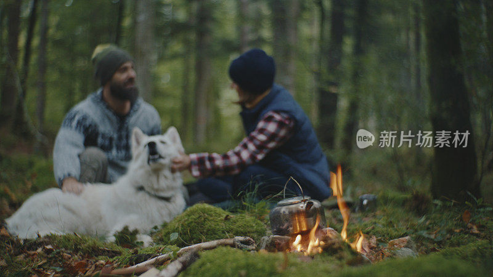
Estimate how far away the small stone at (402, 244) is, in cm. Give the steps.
Edges: (387, 243), (415, 245)
Real size ~ 21.8 cm
Size in pixels = sqrt((415 - 387)**2 + (245 - 243)**2) = 28 px
Focal length ~ 320 px
Distance from the camera = focal length * real size / size in pixels = 320 * 21.8 / 28 = 249.1 cm
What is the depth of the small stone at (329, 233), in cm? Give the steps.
Edges: (322, 229), (339, 236)
Real size ~ 12.8 cm
Size in pixels = sqrt((339 - 322)**2 + (236 - 229)**2) = 18 px
Distance from the camera = focal length * real size / size in pixels = 320 * 12.8 / 18 = 227.6 cm
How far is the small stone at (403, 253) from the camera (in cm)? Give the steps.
Edges: (393, 254), (417, 252)
Real size ~ 17.3 cm
Size in pixels = sqrt((417 - 393)**2 + (254 - 252)**2) = 24 px
Distance from the camera = focal length * real size / size in pixels = 320 * 17.3 / 24 = 230.7 cm
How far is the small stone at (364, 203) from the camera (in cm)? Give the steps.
Edges: (357, 202), (376, 202)
Real size ~ 23.2 cm
Size in pixels = 376 - 357 = 19 px
Distance from the camera = focal length * real size / size in pixels = 320 * 23.2 / 19 = 390.7 cm
